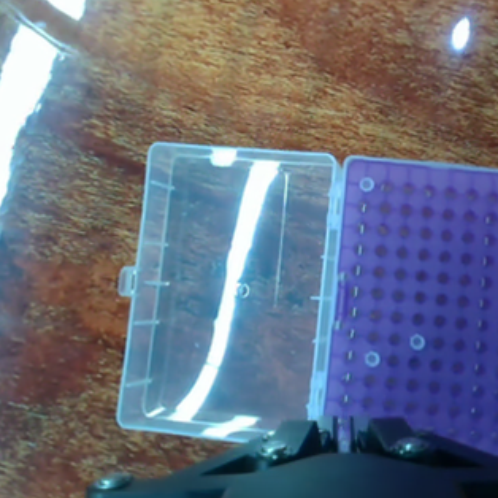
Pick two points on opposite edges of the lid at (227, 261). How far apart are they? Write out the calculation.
Actual size ≈ 13.4 cm
Edges: (215, 437), (235, 149)
Size in the image = sqrt((235 - 215)^2 + (437 - 149)^2) = 289 px
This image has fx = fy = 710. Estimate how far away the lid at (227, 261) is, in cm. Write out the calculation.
Distance from the camera = focal length * actual size / size in the image = 710 * 13.4 / 289 = 32.9 cm
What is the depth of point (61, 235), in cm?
33.8
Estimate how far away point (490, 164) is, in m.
0.35
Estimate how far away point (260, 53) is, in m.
0.35
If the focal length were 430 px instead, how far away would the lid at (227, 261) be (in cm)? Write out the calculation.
Distance from the camera = focal length * actual size / size in the image = 430 * 13.4 / 289 = 19.9 cm
